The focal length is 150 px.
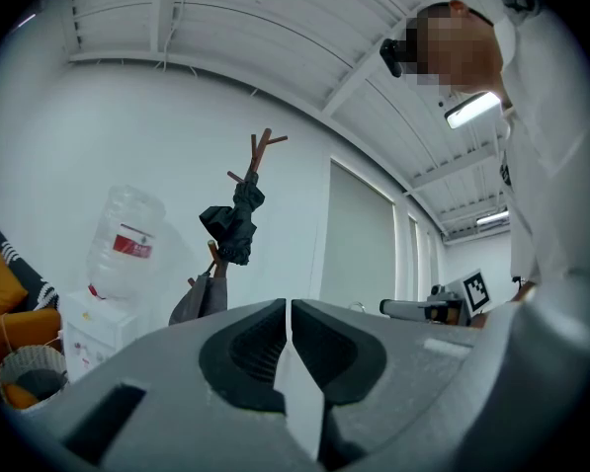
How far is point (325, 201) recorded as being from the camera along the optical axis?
49.57 inches

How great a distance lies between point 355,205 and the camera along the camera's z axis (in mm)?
1689

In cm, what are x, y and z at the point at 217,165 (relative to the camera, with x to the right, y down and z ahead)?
(-52.2, -47.6, 87.7)

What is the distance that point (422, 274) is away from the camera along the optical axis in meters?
2.405

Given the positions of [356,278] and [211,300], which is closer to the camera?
[211,300]

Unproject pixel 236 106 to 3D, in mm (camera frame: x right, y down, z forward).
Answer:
(-533, -1195, 1036)

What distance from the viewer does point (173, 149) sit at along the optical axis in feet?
2.420

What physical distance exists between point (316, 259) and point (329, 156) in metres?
1.099

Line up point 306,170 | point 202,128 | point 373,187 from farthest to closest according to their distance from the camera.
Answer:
point 373,187, point 306,170, point 202,128

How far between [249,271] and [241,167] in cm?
71.1

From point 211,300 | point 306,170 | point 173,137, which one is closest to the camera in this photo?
point 211,300

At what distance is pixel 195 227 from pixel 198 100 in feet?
3.876

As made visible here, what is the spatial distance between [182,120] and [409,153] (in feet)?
8.822

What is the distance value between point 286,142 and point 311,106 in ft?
1.780

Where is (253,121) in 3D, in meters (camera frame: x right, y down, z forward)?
(-0.364, -1.010, 1.085)

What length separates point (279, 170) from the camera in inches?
43.22

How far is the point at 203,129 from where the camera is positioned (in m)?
0.858

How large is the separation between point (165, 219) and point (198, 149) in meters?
0.536

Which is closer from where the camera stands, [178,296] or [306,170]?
[178,296]

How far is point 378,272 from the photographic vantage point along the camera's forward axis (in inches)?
65.67

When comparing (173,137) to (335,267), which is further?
(335,267)

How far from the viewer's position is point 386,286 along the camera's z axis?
172.5 centimetres

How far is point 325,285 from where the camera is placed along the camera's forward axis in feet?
4.023
